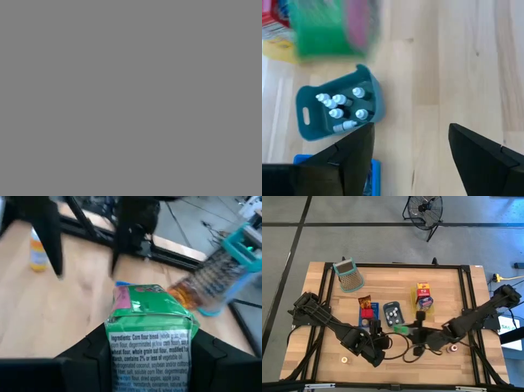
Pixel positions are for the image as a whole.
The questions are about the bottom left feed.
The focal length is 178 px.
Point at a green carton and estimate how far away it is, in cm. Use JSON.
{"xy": [149, 340], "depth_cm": 7.3}
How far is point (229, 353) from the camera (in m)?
0.062
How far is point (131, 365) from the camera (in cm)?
7.4
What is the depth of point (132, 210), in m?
0.146
